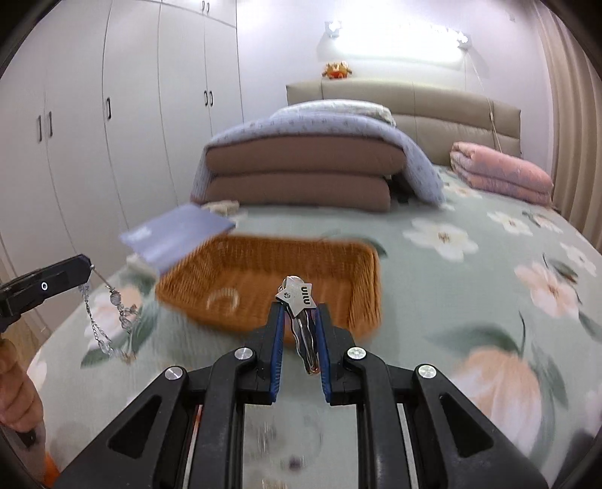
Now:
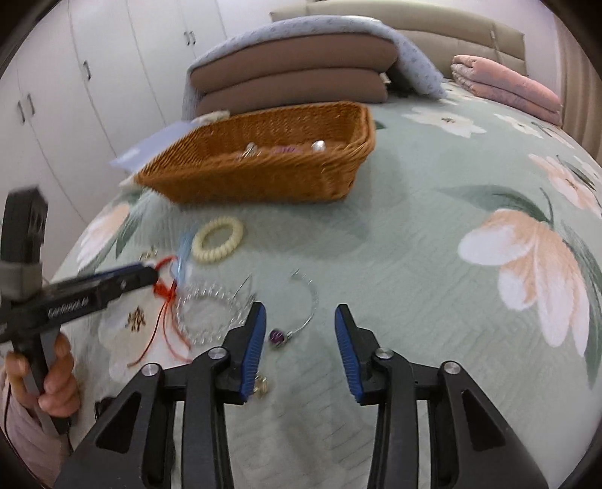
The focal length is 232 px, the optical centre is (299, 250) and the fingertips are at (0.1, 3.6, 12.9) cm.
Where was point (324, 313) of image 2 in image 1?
[328, 449]
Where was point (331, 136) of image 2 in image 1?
[339, 274]
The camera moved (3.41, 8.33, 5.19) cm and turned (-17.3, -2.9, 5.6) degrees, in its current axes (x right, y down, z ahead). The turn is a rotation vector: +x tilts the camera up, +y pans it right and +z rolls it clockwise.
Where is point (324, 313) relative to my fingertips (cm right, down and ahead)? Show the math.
Same point in image 1: (328, 449)
Lens distortion: too large to triangulate
Depth by eye ≈ 14.7 cm
Right of the camera = (x - centre x) · depth / focal length = (324 - 299) · 14.7 / 232 = 1.6 cm
Down from the camera = (y - centre y) · depth / focal length = (313 - 250) · 14.7 / 232 = 4.0 cm
Offset = (right, down, depth) - fingertips = (1.6, 4.0, 14.7) - (0.1, 3.6, 12.9) = (1.5, 0.4, 1.8) cm
Between the fingers? no
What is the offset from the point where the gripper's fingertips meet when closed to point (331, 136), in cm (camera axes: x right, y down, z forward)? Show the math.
Same point in image 1: (339, 274)
Lens distortion: too large to triangulate
Depth by eye ≈ 30.0 cm
Right of the camera ≈ 4.5 cm
Down from the camera ≈ -16.3 cm
Offset = (right, down, depth) - fingertips = (4.5, -16.3, 30.0) - (0.1, 3.6, 12.9) = (4.4, -19.9, 17.1) cm
Between the fingers? no
